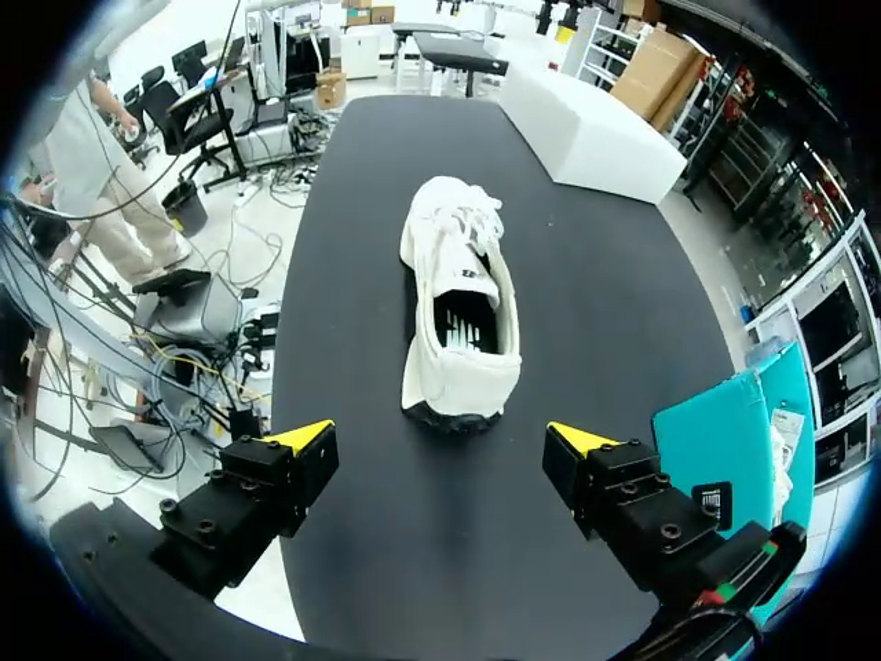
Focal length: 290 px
the sneaker seen at column 463, row 357 width estimate ... 2.9 inches
the shoebox seen at column 592, row 143 depth (from camera) ... 14.3 inches
point-to-point distance the dark insole seen at column 463, row 313–the shoebox seen at column 592, row 143 ... 15.0 inches
